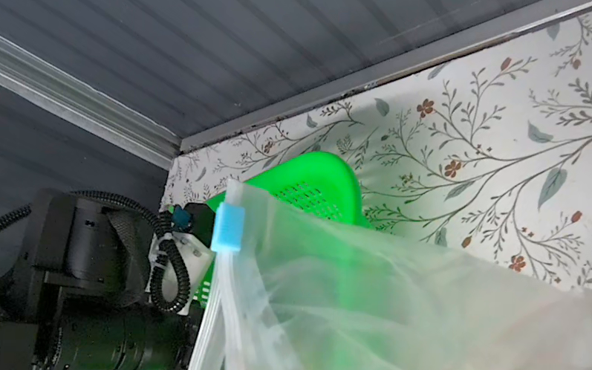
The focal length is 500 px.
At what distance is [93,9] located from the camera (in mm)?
636

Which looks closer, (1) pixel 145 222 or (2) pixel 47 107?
(1) pixel 145 222

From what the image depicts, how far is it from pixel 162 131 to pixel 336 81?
37.1 cm

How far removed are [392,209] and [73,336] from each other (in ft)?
0.94

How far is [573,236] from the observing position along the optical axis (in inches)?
13.47

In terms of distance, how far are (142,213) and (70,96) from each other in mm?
489

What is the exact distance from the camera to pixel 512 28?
0.47m

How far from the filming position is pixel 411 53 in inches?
21.90

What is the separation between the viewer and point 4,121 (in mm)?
755

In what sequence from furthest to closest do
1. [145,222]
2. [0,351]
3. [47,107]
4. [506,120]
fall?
[47,107]
[506,120]
[145,222]
[0,351]

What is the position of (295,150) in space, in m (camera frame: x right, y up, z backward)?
(0.000, 0.034, -0.619)

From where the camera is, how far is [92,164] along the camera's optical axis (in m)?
0.83

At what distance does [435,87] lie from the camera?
49.3 centimetres

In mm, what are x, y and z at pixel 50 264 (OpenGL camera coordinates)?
(-164, -53, -341)

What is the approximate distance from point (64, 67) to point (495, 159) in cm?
62.8

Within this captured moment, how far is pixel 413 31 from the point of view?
54.6 centimetres

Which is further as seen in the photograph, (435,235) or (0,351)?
(435,235)

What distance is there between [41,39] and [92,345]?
1.632ft

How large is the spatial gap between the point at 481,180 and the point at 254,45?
32.7 centimetres

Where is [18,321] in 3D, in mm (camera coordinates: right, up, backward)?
(-177, -84, -321)

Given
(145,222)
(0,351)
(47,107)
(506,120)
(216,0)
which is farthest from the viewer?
(47,107)

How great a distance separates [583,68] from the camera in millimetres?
390
